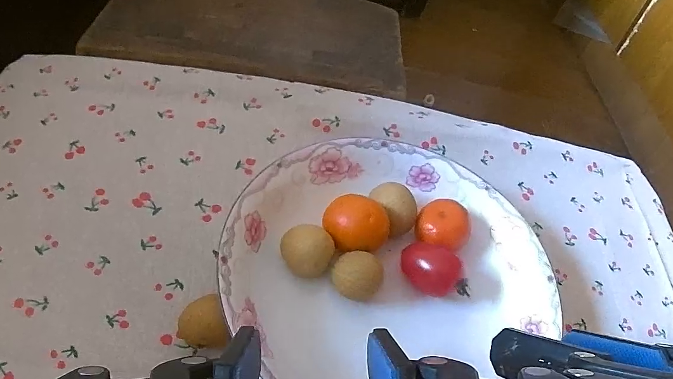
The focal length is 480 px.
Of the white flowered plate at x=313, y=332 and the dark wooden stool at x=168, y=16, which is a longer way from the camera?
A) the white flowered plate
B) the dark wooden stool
B)
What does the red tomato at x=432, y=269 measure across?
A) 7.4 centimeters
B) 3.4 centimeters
B)
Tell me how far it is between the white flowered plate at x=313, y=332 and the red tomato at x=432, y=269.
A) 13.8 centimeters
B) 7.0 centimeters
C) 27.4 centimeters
B)
